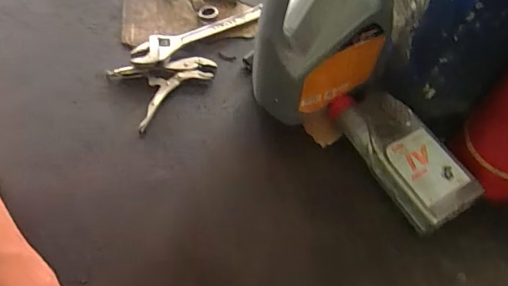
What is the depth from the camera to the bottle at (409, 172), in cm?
63.0
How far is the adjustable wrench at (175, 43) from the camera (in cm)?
75.1
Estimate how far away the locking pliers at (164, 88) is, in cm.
70.5
